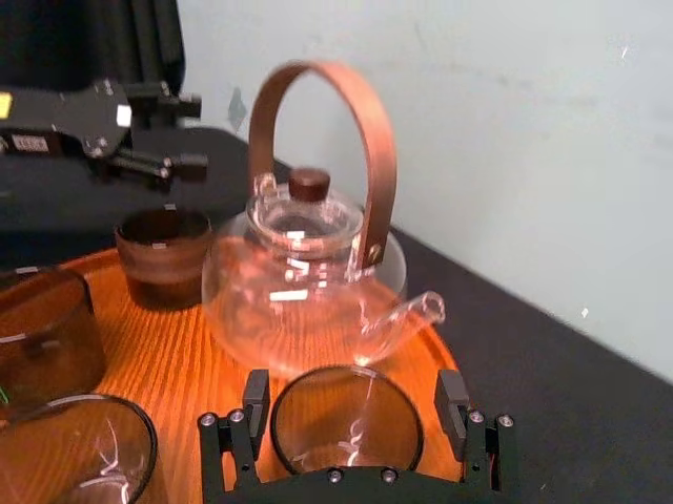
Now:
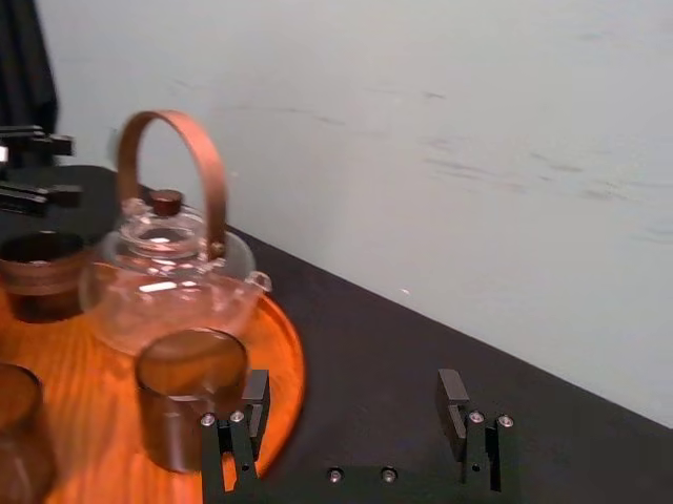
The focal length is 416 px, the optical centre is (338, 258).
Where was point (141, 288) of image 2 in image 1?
[272, 294]
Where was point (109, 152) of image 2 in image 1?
[231, 114]
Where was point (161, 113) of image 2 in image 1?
[318, 66]
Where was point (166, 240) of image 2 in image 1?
[305, 235]
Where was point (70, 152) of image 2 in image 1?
[197, 115]
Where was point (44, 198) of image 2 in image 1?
[168, 172]
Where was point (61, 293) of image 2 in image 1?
[181, 282]
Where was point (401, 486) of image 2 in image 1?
on the gripper
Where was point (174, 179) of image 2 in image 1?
[297, 145]
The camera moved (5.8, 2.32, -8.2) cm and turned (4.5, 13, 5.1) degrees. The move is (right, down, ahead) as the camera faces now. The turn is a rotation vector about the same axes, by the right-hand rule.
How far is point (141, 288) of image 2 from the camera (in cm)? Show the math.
Same point in image 1: (272, 294)
Lens distortion: small
Without the rotation = (272, 294) rotated by (-4.5, -13, -5.1) degrees = (174, 341)
Shift in y = 341 − 288 = 53 px
Pixels from centre = 341 − 258 = 83 px
Depth = (focal length × move down − pixels from centre × move ahead) / shift = (416 × 2.32 − 83 × (-8.2)) / 53 = (965.12 − (-680.6)) / 53 = 1645.72 / 53 = 31.1 cm
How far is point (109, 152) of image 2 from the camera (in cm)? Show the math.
Same point in image 1: (231, 114)
Lens distortion: small
Without the rotation = (231, 114) rotated by (-4.5, -13, -5.1) degrees = (114, 153)
Shift in x = 114 − 109 = 5 px, too small to triangulate
Depth ≈ 81.3 cm
